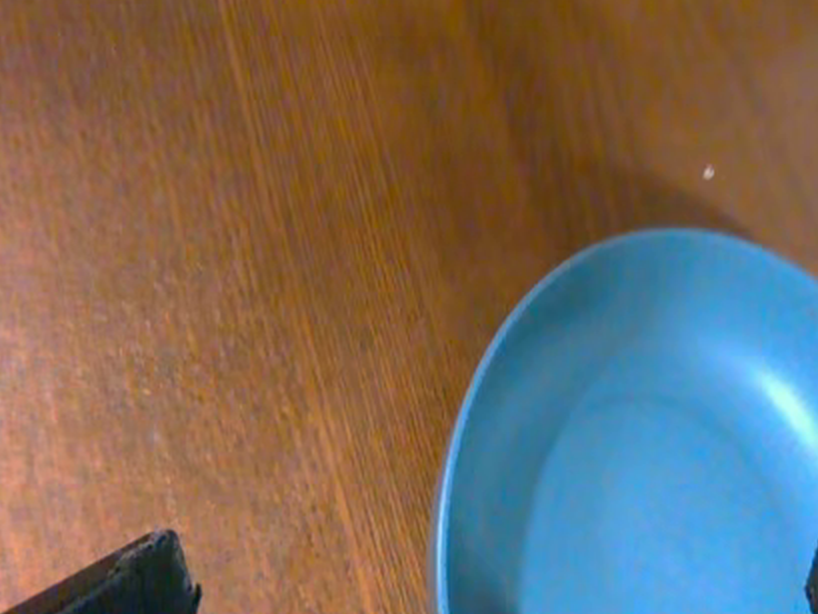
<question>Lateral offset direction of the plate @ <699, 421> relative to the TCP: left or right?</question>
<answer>right</answer>
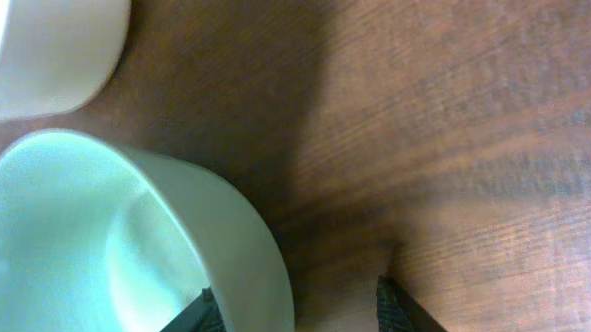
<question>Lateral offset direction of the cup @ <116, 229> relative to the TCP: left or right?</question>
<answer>left</answer>
